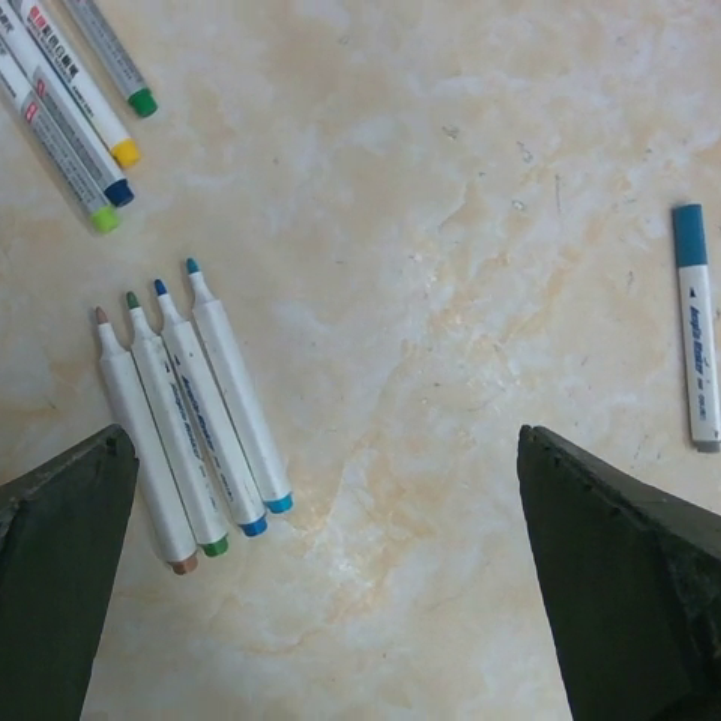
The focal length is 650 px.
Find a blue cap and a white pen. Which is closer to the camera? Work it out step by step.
Blue cap: at (688, 217), depth ≈ 31.4 cm
White pen: at (194, 374), depth ≈ 25.9 cm
Depths: 25.9 < 31.4
Answer: white pen
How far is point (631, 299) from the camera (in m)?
0.317
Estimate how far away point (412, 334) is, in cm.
29.2
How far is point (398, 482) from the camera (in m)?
0.291
